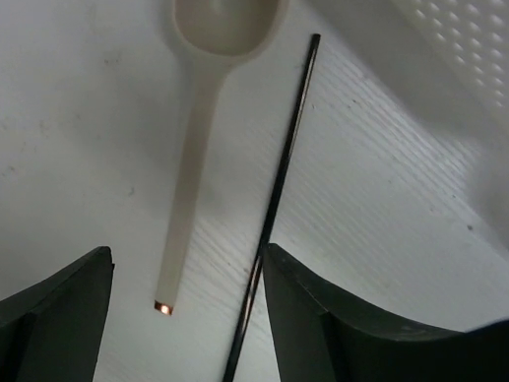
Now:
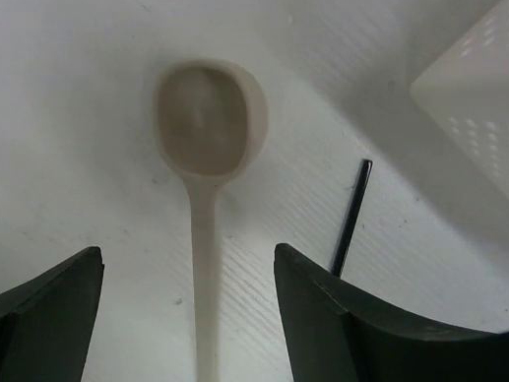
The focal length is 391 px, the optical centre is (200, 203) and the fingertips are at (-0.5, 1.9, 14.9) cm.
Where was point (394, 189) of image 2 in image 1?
[342, 65]
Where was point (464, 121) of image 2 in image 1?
out of view
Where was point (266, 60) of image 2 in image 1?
out of view
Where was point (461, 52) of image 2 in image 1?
out of view
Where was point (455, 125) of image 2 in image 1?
out of view
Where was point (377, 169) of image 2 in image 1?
[325, 44]
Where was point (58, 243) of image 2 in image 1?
[11, 131]
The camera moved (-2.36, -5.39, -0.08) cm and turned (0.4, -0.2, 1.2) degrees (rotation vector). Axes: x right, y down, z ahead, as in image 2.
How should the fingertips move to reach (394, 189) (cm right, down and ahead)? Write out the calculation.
Same point in image 1: (342, 65)
Lens distortion: small
With the camera's turn undone = (342, 65) rotated by (-0.4, 0.2, -1.2) degrees = (340, 65)
Disparity in y = 65 - 189 = -124 px
Pixels from centre = 65 - 203 = -138 px
Depth = (focal length * move down - pixels from centre * move ahead) / disparity = (391 * (-5.39) - (-138) * (-0.08)) / (-124) = (-2107.49 - 11.04) / (-124) = -2118.53 / (-124) = 17.1 cm
Right of the camera = (x - centre x) * depth / focal length = (394 - 200) * 17.1 / 391 = 8.5 cm
Down from the camera = (y - centre y) * depth / focal length = (189 - 203) * 17.1 / 391 = -0.6 cm
From the fingertips = (right, down, depth) - fingertips = (8.5, -0.6, 17.1) - (-0.5, 1.9, 14.9) = (9.0, -2.5, 2.2) cm
Between the fingers? no
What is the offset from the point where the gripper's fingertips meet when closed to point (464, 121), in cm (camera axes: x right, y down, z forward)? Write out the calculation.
Same point in image 1: out of view, so can't triangulate
Estimated depth ≈ 13.4 cm
Right of the camera ≈ 9.2 cm
Down from the camera ≈ -2.9 cm
From the fingertips = (right, down, depth) - fingertips = (9.2, -2.9, 13.4) - (-0.5, 1.9, 14.9) = (9.7, -4.8, -1.5) cm
Between the fingers? no
